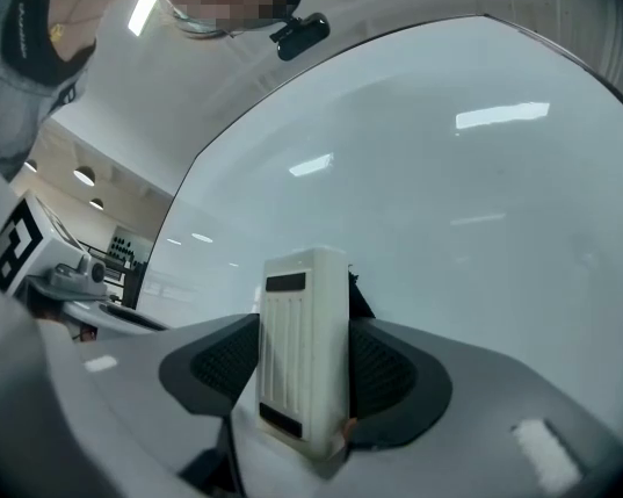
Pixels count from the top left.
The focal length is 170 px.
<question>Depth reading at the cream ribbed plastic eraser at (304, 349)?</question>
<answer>8.3 cm</answer>
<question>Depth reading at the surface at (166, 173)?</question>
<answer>208.0 cm</answer>
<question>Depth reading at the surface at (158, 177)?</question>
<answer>197.1 cm</answer>
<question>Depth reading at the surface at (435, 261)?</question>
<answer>11.1 cm</answer>
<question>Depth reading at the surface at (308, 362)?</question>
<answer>8.0 cm</answer>
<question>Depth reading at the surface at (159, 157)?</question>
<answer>193.4 cm</answer>
